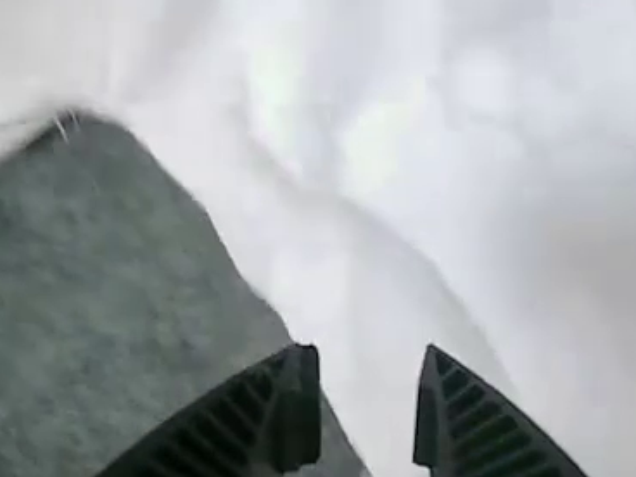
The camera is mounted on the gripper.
1. So is the spot at (x=483, y=166) further from the camera than 40 cm, would you say? (Y/N)
N
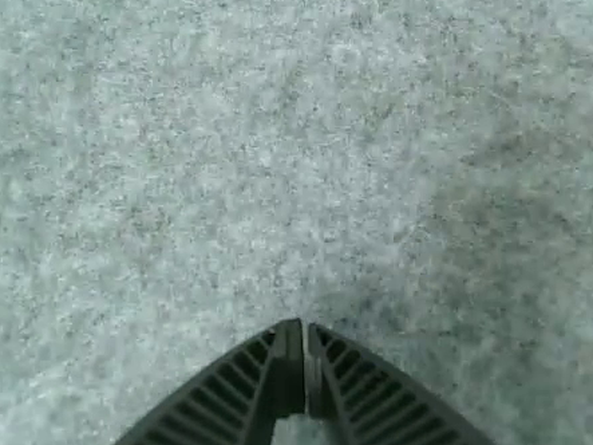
2. So is the spot at (x=415, y=195) further from the camera than 9.8 cm, would you say? (Y/N)
Y
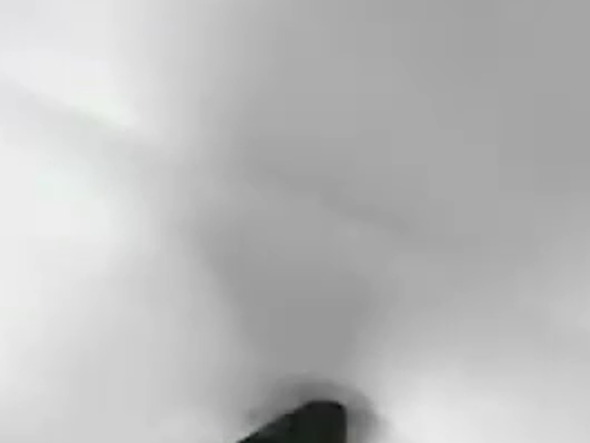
3. So is the spot at (x=128, y=94) further from the camera than 7 cm, would you say? (Y/N)
Y
